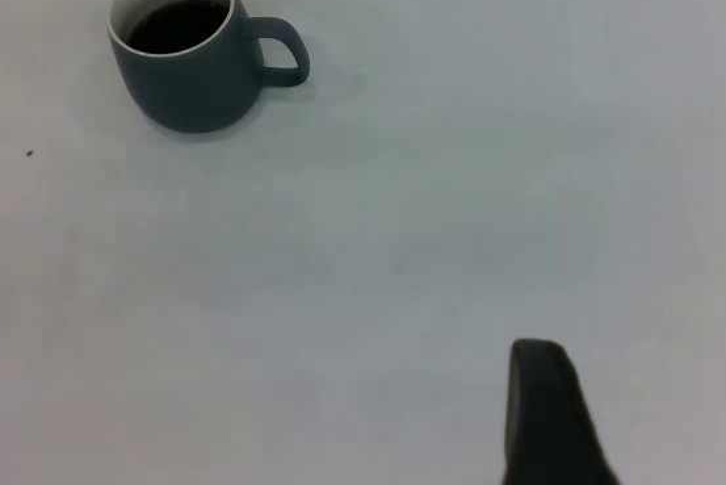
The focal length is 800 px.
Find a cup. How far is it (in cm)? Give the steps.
Location: (188, 66)
Edge pixels: (126, 84), (246, 13)
Span in the image = √((246 − 126)² + (84 − 13)²) = 139 px
Real span ≈ 9.4 cm
Depth = focal length × real span / span in the image = 800 × 9.4 / 139 = 54.1 cm
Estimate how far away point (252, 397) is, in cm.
47.3
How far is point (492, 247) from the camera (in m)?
0.520
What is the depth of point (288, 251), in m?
0.520
